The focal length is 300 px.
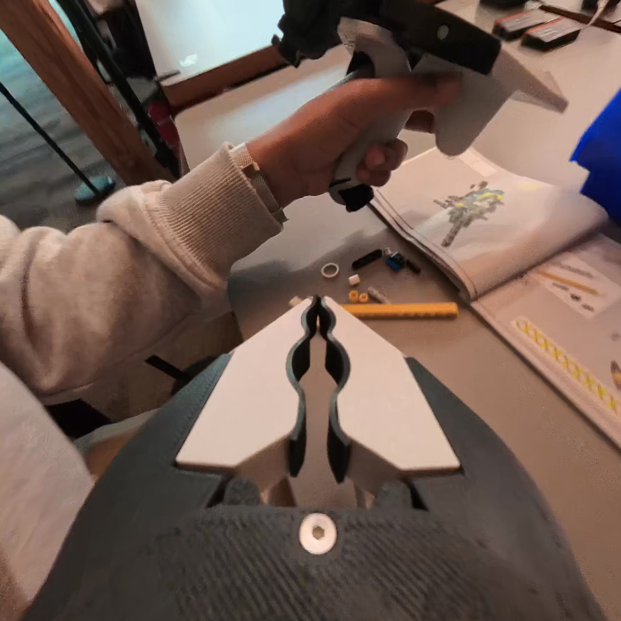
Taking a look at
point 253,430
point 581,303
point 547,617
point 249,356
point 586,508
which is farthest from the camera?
point 581,303

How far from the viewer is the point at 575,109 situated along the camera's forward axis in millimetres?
337

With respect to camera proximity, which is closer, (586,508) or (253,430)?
(253,430)

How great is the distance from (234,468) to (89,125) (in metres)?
1.95

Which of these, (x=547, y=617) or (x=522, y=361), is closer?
(x=547, y=617)

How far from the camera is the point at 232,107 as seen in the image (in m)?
0.52

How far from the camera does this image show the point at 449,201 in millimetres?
297

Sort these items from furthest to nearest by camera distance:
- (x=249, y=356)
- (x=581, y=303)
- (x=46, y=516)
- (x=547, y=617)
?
(x=581, y=303) → (x=46, y=516) → (x=249, y=356) → (x=547, y=617)

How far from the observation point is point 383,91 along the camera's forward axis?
195 millimetres

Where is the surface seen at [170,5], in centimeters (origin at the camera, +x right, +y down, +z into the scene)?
(-35.9, -78.3, 83.3)

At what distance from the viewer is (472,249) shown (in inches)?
9.44

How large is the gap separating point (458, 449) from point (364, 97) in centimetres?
21.2

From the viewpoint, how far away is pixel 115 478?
0.06 m

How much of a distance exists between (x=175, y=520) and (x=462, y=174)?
367mm

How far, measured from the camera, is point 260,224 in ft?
0.79

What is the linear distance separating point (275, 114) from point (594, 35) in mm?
440

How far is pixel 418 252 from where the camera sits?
280 mm

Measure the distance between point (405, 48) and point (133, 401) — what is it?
124.5 centimetres

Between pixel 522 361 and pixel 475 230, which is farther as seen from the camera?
pixel 475 230

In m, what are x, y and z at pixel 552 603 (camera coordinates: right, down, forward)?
(0.034, 0.042, 0.039)

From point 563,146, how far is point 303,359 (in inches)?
15.02

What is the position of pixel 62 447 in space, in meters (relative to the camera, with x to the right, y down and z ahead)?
(-0.176, 0.098, 0.216)

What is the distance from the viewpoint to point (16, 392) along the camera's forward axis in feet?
0.66
